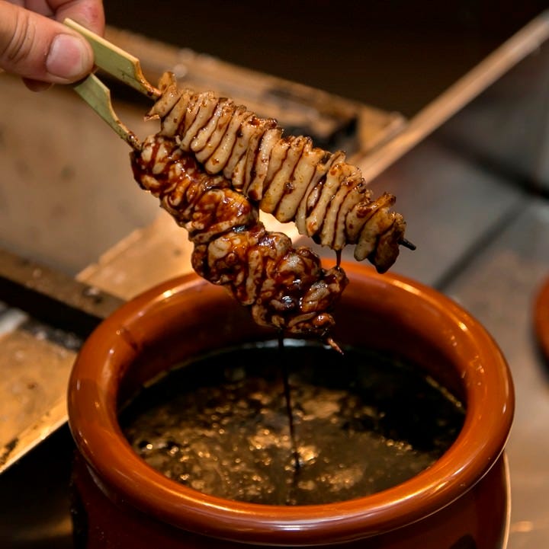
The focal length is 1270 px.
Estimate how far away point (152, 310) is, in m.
0.487
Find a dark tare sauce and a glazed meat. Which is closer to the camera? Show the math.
Dark tare sauce: at (328, 422), depth ≈ 48.3 cm
Glazed meat: at (283, 173), depth ≈ 42.2 cm
Comparison: 42.2 < 48.3
Closer: glazed meat
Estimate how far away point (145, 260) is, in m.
0.629
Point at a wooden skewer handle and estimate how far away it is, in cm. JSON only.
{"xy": [116, 61], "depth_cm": 44.2}
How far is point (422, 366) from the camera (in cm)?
49.8
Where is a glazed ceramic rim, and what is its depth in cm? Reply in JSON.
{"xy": [315, 516], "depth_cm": 39.4}
